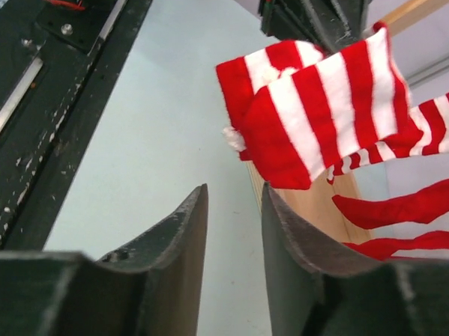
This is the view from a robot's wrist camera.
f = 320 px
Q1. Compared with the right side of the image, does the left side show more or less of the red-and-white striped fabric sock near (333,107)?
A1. less

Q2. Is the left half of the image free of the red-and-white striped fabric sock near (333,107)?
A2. yes

